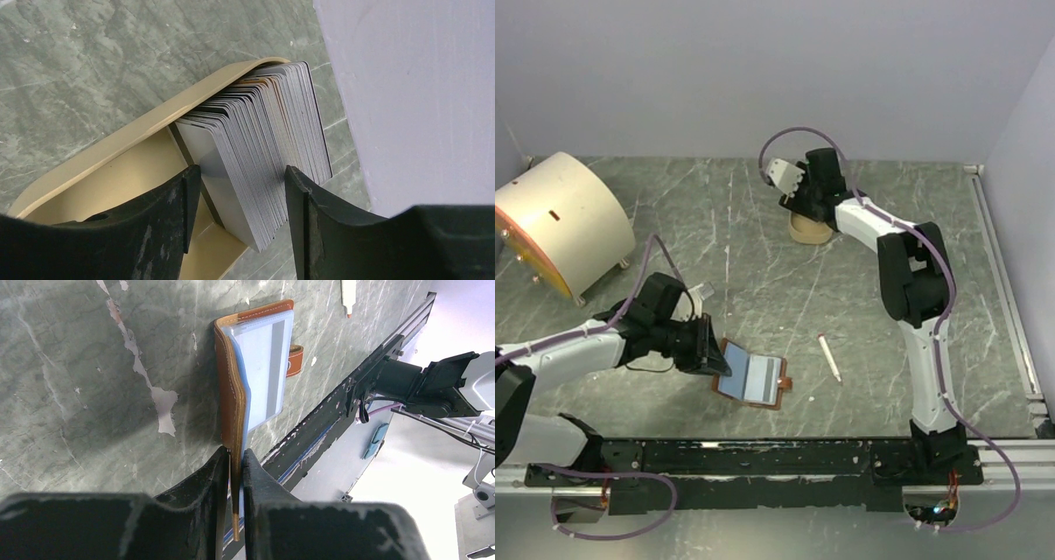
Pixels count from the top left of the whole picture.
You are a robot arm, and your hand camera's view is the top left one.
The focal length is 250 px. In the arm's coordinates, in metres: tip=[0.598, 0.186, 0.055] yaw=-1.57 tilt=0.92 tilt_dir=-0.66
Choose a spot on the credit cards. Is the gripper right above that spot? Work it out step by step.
Credit cards: pixel (274, 146)
Spot straight below the gripper: (242, 170)
Gap right in the image ≈ 0.010 m
Gap up in the image ≈ 0.015 m
Image right, in the arm's axes = (cos(yaw), sin(yaw)) = (cos(-1.57), sin(-1.57)) = (0.001, -1.000)
Image up, in the arm's axes = (-sin(yaw), cos(yaw)) = (1.000, 0.001)
Move = gap right × image right + gap up × image up = 0.010 × (0.001, -1.000) + 0.015 × (1.000, 0.001) = (0.015, -0.010) m
Goal = tip + move = (0.598, 0.186) + (0.015, -0.010) = (0.613, 0.176) m
Length of the move = √(0.015² + (-0.010)²) = 0.018 m
Lined up (within 0.02 m)? 0.018 < 0.02, so yes
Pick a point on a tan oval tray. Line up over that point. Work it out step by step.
Tan oval tray: pixel (116, 146)
Spot straight below the gripper: (242, 170)
Gap right in the image ≈ -0.063 m
Gap up in the image ≈ 0.021 m
Image right, in the arm's axes = (cos(yaw), sin(yaw)) = (cos(-1.57), sin(-1.57)) = (0.001, -1.000)
Image up, in the arm's axes = (-sin(yaw), cos(yaw)) = (1.000, 0.001)
Move = gap right × image right + gap up × image up = -0.063 × (0.001, -1.000) + 0.021 × (1.000, 0.001) = (0.021, 0.063) m
Goal = tip + move = (0.598, 0.186) + (0.021, 0.063) = (0.619, 0.249) m
Length of the move = √(0.021² + 0.063²) = 0.066 m
Lined up before the move (within 0.02 m)? 0.066 ≥ 0.02, so no
